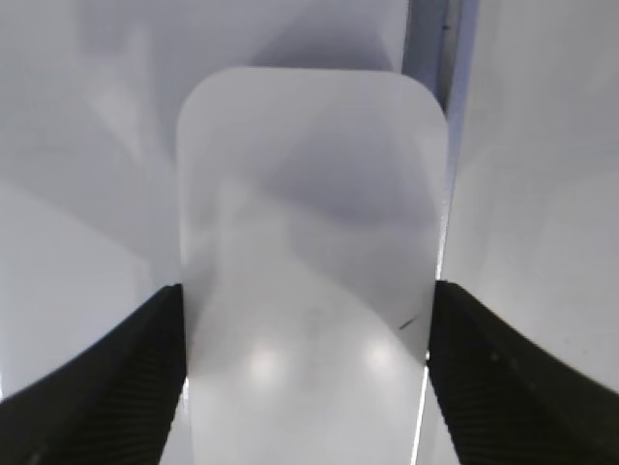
For the spot at (188, 185) versus the spot at (483, 258), closer to the camera is the spot at (188, 185).
For the spot at (221, 93) versus the spot at (248, 46), closer to the camera is the spot at (221, 93).
For the spot at (575, 335) versus the spot at (241, 288), closer to the camera is the spot at (241, 288).
In this image, the depth of the spot at (330, 88) is roughly four inches.
A string stretched from the spot at (483, 258) to the spot at (575, 335) would measure two inches.
